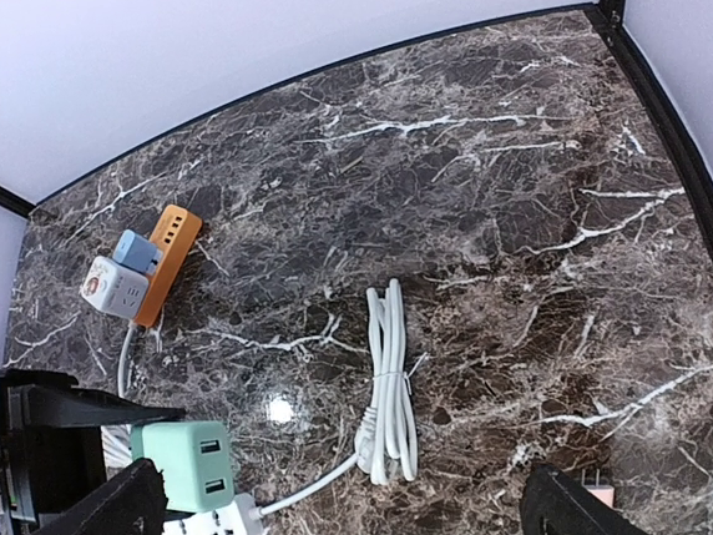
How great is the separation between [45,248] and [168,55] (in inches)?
17.82

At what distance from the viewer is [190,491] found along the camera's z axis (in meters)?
0.151

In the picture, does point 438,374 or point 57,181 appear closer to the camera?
point 438,374

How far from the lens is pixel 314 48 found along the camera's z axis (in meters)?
0.548

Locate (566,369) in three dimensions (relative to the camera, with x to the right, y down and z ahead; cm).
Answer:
(18.4, 8.8, 33.6)

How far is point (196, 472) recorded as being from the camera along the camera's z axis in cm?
15.4

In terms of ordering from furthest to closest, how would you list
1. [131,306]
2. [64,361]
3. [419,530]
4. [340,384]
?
[64,361] > [131,306] > [340,384] > [419,530]

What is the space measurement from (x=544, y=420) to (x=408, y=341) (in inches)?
5.71

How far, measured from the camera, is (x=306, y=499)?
37.0 centimetres

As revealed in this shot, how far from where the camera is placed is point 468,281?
1.291 feet

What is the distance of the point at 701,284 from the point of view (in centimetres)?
31.2

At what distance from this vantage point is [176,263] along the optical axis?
20.15 inches

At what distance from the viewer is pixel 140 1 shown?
0.431m

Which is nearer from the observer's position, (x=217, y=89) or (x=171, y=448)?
(x=171, y=448)

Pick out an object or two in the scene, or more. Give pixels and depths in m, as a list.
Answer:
- orange power strip (163, 260): 0.495 m

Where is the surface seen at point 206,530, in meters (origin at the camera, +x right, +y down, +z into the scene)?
(-0.150, 0.266, 0.357)

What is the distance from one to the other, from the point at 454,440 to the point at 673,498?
0.698 feet

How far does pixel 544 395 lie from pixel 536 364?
0.093 feet
